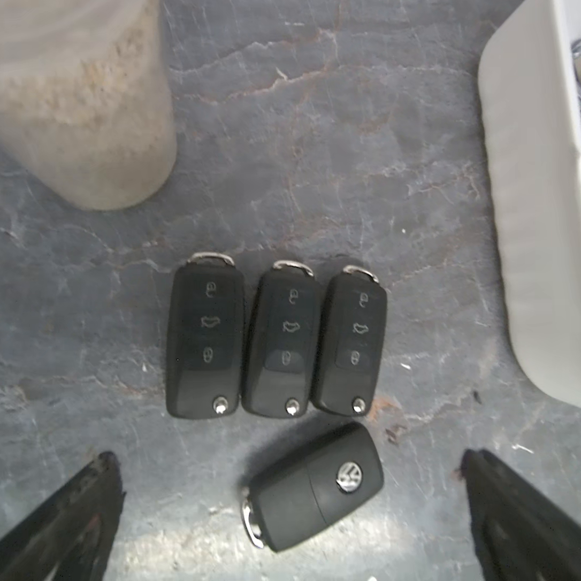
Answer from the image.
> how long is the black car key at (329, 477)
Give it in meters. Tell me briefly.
Probably 0.070 metres.
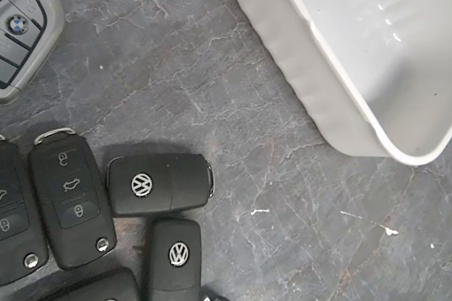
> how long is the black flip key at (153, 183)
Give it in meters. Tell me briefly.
Probably 0.065 metres.
